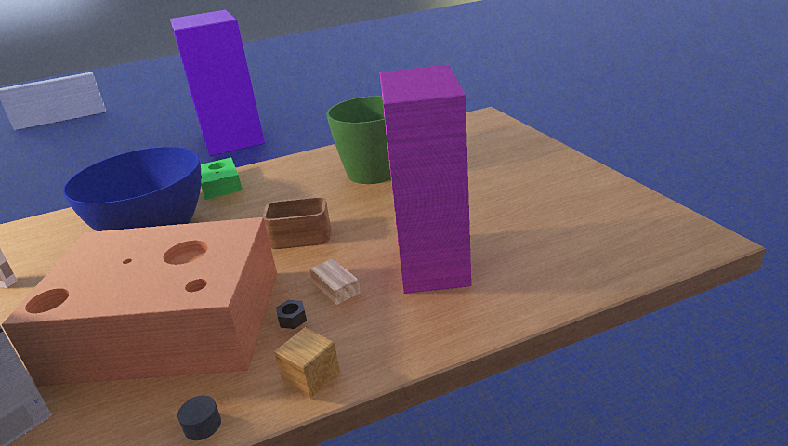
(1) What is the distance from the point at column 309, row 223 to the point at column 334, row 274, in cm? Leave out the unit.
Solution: 9.5
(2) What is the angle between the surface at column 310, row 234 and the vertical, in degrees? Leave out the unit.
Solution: 0
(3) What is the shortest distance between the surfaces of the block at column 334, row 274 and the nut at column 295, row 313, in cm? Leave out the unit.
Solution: 2.9
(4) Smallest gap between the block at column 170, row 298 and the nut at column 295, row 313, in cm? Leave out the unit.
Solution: 1.5
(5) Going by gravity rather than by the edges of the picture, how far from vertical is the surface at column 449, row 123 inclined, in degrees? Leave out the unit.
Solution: 0
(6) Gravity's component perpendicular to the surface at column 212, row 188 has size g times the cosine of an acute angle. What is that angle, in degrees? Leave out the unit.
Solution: 90
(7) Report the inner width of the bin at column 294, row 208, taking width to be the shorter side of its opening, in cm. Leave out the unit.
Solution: 4.1
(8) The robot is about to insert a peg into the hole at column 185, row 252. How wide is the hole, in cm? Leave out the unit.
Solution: 4.1
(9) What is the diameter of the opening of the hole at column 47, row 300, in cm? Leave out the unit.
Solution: 3.4
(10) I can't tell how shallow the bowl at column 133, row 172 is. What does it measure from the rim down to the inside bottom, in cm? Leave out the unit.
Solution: 7.3
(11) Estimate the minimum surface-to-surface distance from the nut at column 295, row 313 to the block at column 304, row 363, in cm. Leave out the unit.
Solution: 4.4
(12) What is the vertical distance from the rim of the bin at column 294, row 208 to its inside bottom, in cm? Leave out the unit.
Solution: 3.6
